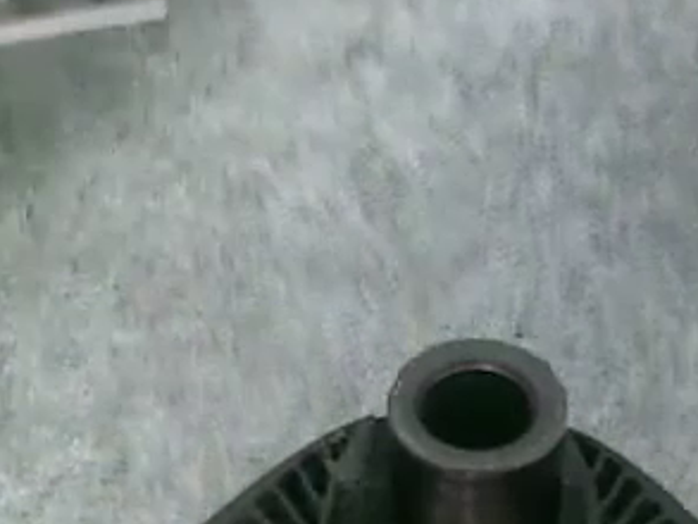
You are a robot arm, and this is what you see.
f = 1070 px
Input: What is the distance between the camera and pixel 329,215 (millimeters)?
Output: 278 mm.
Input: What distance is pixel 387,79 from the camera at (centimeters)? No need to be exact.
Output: 28 cm.
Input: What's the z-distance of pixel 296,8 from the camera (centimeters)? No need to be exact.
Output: 28 cm.
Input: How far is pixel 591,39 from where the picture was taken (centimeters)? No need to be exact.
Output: 28 cm.
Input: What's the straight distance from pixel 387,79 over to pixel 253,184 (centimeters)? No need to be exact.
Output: 4 cm.
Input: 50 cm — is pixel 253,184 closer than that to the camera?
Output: Yes.
